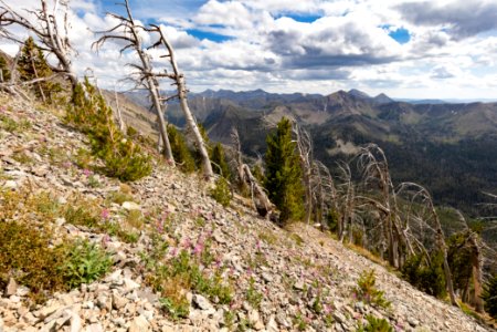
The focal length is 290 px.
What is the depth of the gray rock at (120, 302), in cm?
548.4
